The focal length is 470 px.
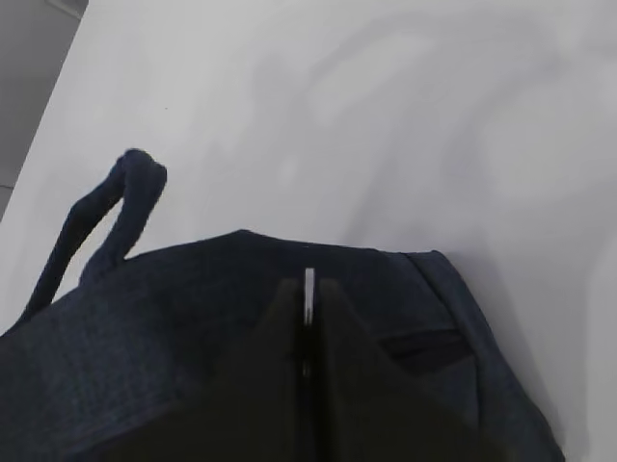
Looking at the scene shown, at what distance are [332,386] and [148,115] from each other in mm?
509

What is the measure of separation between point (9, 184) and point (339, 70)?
71.3 cm

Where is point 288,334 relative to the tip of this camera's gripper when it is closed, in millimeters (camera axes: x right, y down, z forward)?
(-3, -2, -31)

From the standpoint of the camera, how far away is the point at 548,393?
242 mm

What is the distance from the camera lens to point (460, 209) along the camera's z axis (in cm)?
29.6

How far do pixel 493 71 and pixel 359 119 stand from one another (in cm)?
9.8

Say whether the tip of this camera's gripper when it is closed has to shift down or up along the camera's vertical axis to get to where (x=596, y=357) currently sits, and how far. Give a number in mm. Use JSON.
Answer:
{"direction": "down", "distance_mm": 46}

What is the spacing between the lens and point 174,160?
0.48 m

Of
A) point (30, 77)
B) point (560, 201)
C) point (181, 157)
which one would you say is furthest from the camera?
point (30, 77)

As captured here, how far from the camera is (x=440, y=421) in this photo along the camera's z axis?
6.4 cm

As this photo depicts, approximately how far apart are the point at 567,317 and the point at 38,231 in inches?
24.06

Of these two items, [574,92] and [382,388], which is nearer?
[382,388]

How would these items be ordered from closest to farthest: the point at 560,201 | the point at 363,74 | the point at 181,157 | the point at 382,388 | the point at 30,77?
the point at 382,388 → the point at 560,201 → the point at 363,74 → the point at 181,157 → the point at 30,77

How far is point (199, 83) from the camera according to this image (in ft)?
1.60

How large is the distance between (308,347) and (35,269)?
0.60 metres

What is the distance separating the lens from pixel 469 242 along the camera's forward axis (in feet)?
0.94

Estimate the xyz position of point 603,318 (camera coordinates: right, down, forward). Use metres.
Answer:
(0.147, 0.053, 0.239)

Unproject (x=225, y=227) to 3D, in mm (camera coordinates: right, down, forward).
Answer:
(-75, 13, 415)

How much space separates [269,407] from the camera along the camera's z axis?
0.07 m

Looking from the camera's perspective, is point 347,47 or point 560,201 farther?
point 347,47

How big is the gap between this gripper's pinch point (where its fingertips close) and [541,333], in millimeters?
185

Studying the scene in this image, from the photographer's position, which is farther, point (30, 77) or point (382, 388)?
point (30, 77)

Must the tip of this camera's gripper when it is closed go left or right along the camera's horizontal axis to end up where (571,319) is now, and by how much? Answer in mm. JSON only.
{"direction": "right", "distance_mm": 136}

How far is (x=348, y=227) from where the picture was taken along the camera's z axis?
0.34 m

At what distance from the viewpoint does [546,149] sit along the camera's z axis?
27.5cm

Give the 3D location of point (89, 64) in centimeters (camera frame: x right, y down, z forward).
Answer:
(-30.0, -20.1, 64.5)

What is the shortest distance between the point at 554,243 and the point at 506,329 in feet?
0.18
